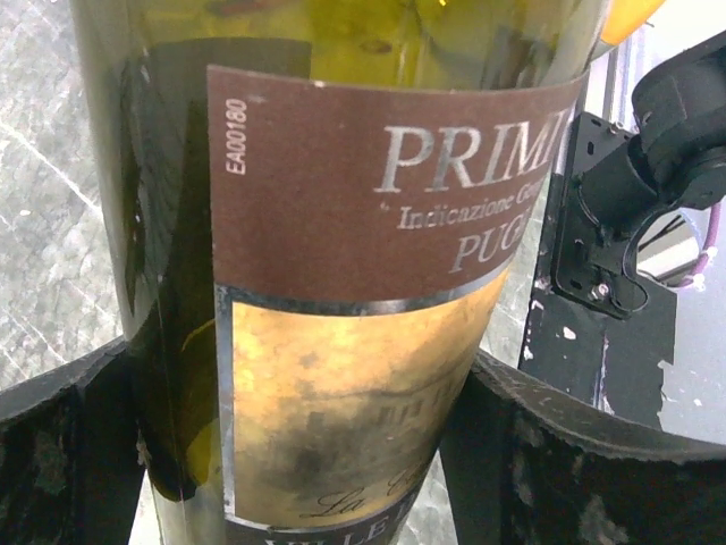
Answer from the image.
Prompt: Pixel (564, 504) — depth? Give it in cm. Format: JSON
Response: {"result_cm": 7.4}

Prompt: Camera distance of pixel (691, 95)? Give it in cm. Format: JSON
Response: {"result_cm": 32.4}

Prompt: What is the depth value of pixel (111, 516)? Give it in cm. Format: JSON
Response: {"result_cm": 10.2}

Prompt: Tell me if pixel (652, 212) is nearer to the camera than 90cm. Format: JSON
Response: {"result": true}

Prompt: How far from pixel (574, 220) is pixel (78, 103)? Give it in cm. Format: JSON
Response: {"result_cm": 39.7}

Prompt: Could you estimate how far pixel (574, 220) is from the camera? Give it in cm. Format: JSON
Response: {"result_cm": 42.3}

